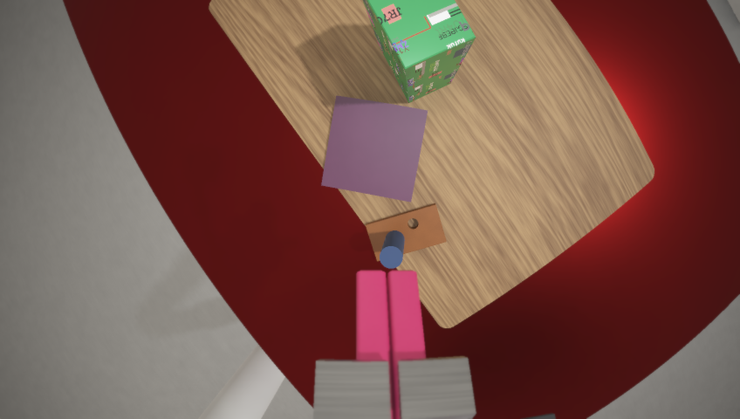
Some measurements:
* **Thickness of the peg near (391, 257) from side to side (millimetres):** 22
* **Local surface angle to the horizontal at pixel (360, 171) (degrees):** 0
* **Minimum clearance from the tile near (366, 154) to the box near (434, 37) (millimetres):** 5
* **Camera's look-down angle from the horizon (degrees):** 79
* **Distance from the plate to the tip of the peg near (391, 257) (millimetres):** 69
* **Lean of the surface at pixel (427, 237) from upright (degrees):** 90
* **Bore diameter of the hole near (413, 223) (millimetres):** 12
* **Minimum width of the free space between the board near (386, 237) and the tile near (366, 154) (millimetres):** 10
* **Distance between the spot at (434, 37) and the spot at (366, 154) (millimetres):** 201
